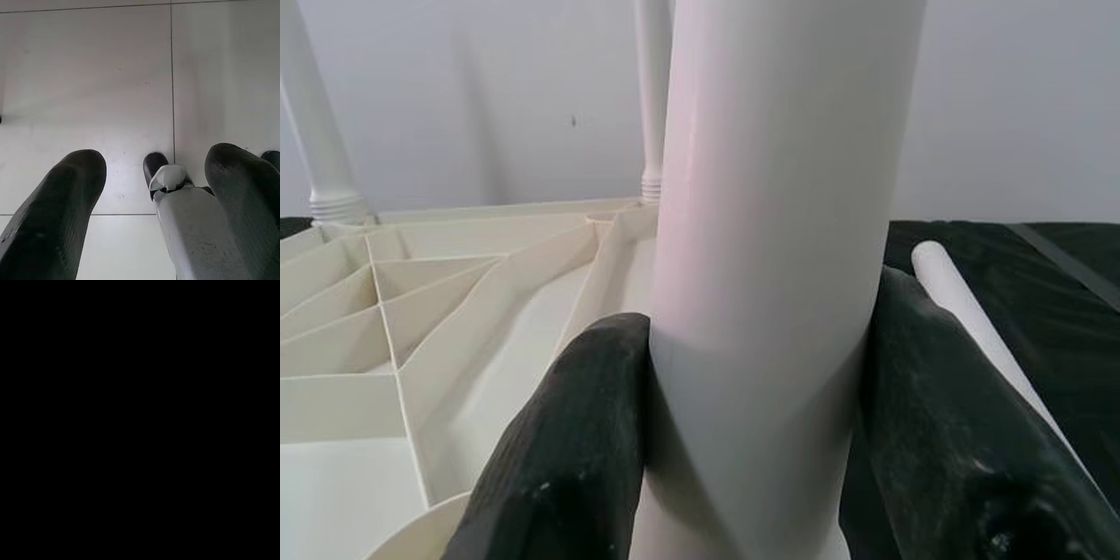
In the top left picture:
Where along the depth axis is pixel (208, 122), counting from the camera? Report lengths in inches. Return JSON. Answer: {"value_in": 25.0}
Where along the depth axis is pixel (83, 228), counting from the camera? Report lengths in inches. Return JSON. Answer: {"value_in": 3.1}
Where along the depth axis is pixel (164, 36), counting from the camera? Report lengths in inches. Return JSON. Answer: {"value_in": 24.5}
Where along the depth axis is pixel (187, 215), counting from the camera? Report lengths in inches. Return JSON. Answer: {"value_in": 7.8}
